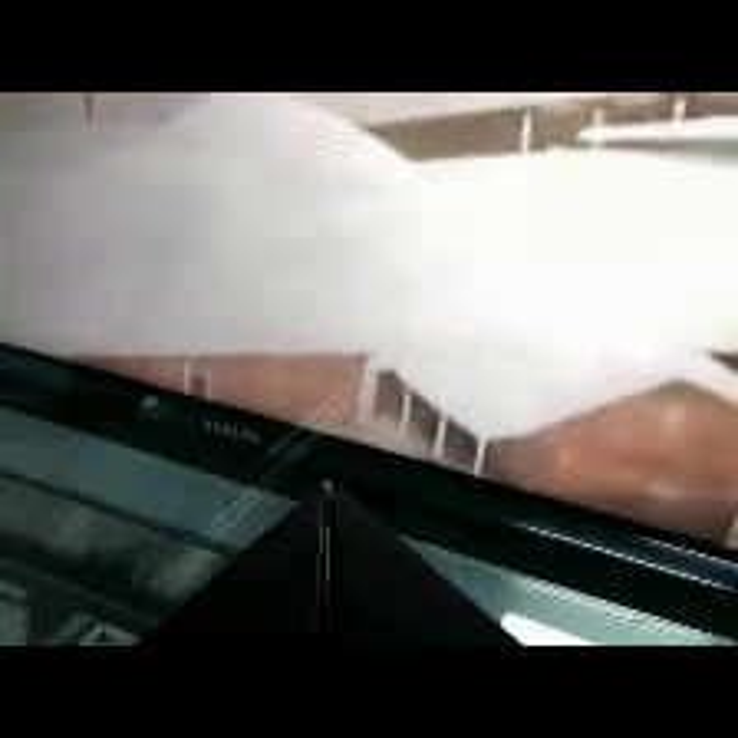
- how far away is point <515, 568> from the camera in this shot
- ~33.5 cm
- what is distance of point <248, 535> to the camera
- ~38.9 cm
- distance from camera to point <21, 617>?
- ~44.6 cm
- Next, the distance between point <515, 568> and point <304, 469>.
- ~10.7 cm
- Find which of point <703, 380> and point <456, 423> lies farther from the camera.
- point <456, 423>
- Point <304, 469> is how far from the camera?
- ~36.5 cm
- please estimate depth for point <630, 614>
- ~32.2 cm
